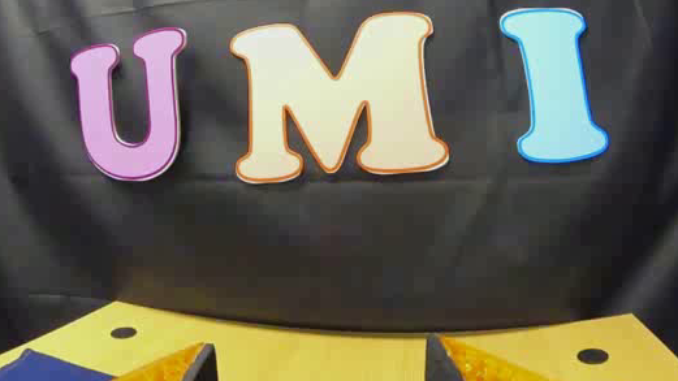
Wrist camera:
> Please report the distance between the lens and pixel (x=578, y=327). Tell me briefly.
The range from the camera to pixel (x=578, y=327) is 62.3 centimetres.
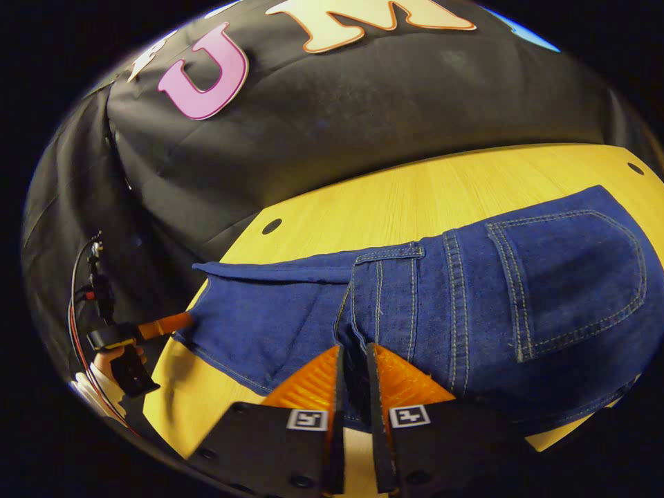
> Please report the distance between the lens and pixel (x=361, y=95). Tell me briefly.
The range from the camera to pixel (x=361, y=95) is 28.9 centimetres.
